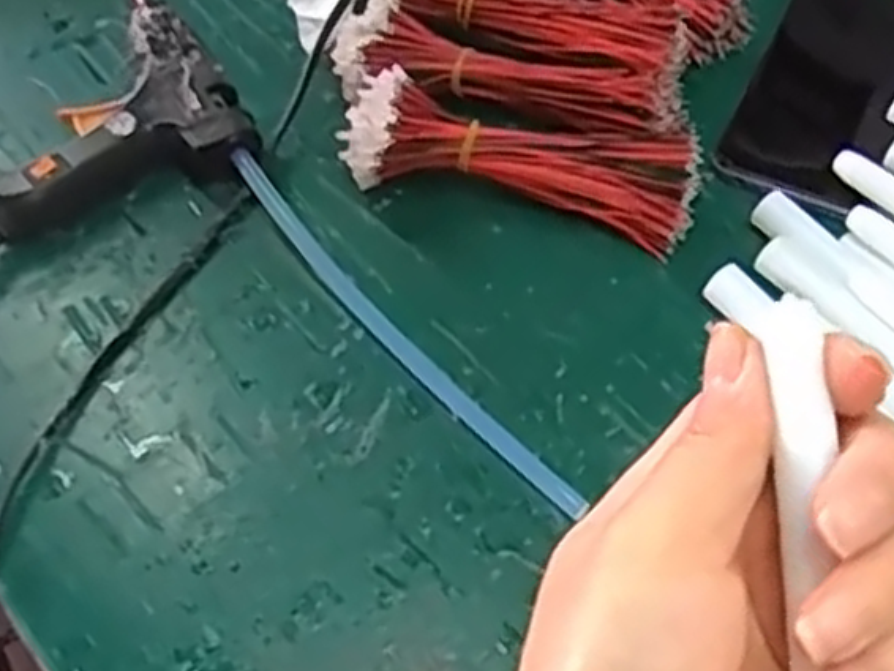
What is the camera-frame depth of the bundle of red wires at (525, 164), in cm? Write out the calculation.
Edge pixels: (346, 118), (695, 197)
Physical span across the line of sight ~ 14.7 cm
Span in pixels = sqrt((695 - 346)**2 + (197 - 118)**2) = 358 px
Focal length ~ 1110 px
Depth = focal length * physical span / span in pixels = 1110 * 14.7 / 358 = 45.6 cm
